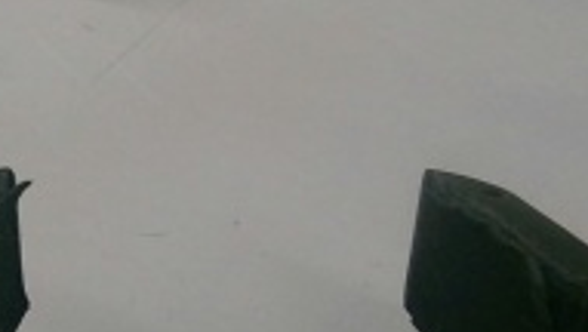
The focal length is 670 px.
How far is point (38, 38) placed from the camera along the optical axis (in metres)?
0.248

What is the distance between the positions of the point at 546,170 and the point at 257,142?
78mm

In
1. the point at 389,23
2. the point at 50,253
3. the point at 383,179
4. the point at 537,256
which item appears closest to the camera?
the point at 537,256

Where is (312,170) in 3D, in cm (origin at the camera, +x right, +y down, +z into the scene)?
(0.4, 0.1, 19.2)

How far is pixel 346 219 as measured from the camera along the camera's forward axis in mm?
178

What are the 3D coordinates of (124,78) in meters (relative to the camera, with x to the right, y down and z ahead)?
(-0.059, -0.031, 0.227)

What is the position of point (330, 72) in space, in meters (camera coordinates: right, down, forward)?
(0.011, -0.031, 0.230)

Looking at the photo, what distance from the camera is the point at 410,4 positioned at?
0.864 ft

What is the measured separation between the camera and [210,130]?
20.5 centimetres

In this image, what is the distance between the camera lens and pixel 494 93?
8.67 inches

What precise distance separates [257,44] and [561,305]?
18.0cm

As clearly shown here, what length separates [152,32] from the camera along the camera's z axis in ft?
0.822

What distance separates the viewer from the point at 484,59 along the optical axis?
0.234 metres

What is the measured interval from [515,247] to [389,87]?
0.464 ft

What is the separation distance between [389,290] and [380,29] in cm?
11.8

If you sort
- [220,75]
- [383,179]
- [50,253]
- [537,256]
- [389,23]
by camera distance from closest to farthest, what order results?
[537,256]
[50,253]
[383,179]
[220,75]
[389,23]

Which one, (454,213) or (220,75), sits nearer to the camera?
(454,213)

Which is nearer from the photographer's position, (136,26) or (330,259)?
(330,259)

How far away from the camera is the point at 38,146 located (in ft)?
0.652

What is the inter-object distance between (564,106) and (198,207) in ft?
0.370

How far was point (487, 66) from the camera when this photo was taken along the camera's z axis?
232 millimetres

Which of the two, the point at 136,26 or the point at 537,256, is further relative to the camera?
the point at 136,26
